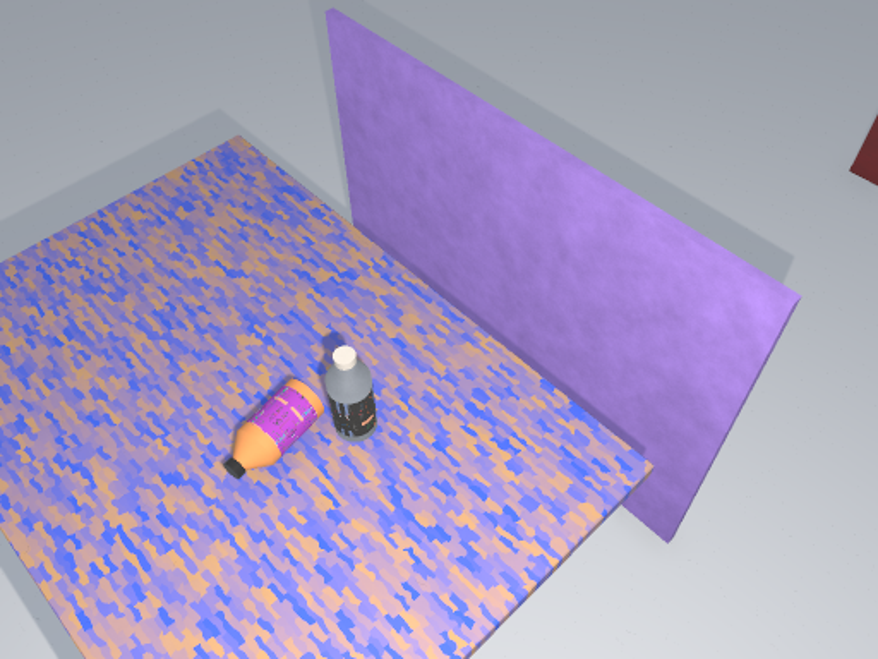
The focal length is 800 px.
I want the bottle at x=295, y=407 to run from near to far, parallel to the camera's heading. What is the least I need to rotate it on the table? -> 37°
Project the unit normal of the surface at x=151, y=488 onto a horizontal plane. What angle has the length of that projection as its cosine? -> 90°
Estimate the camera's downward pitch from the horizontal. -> 52°
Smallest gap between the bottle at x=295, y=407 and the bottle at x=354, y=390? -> 1.2 centimeters
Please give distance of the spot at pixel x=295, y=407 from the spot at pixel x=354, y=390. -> 10.8 centimeters
